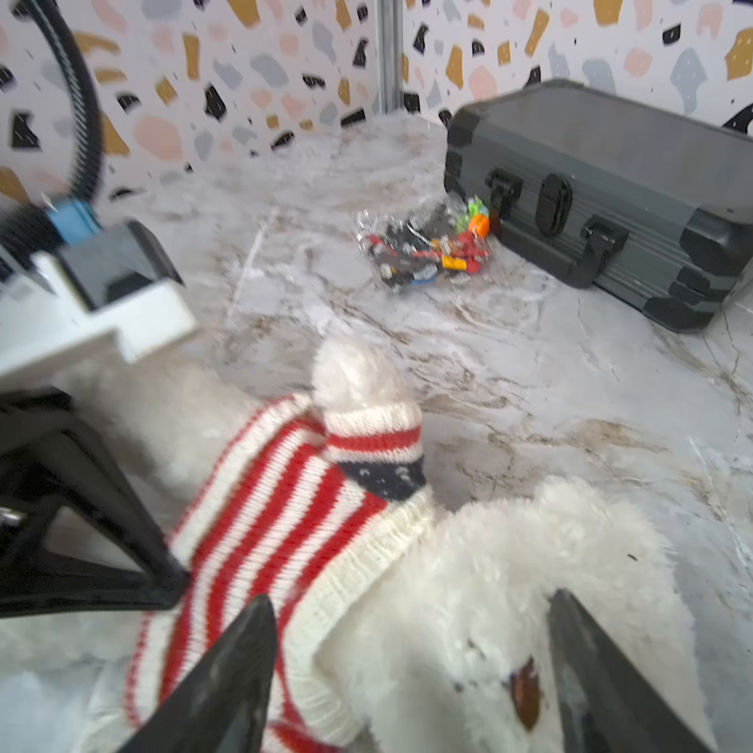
Query: Can you confirm whether the red-and-white striped sweater at (286, 529) is to the right of the gripper?
[A] Yes
[B] No
Result: B
Query: Left or right: which way does the red-and-white striped sweater at (286, 529) travel to reach the teddy bear at (407, 589) in this shot?
[A] right
[B] left
Result: A
